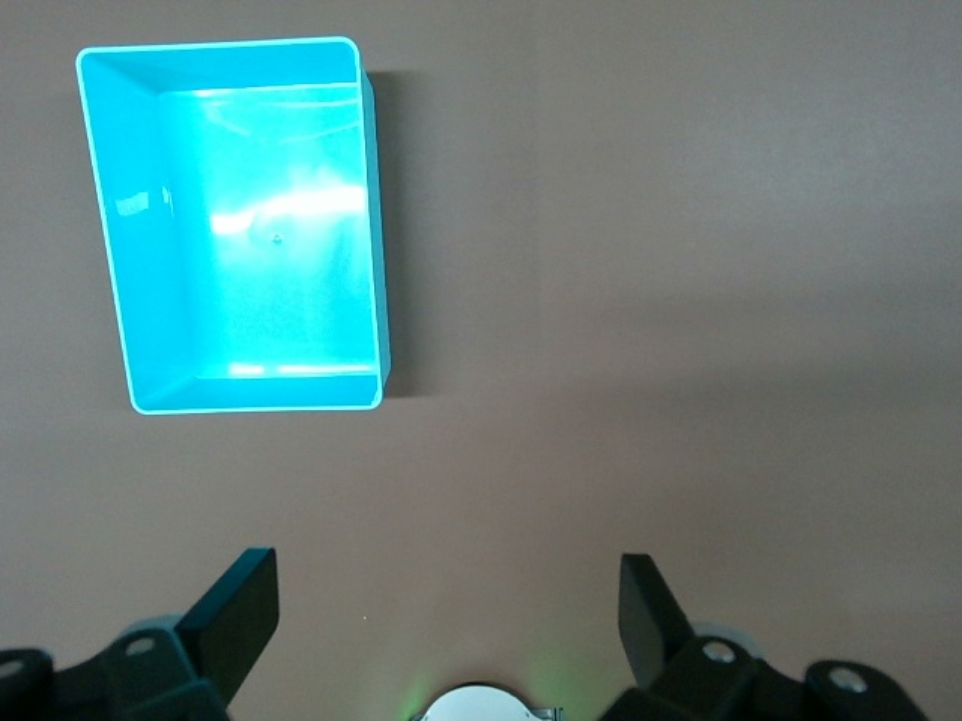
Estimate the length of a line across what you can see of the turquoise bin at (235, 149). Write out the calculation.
Real size: about 32.5 cm
Edge pixels: (223, 43), (245, 410)
Apparent size = sqrt((245 - 223)^2 + (410 - 43)^2) = 368 px
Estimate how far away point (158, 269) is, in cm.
58.8
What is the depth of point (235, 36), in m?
0.573
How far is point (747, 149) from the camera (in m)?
0.587
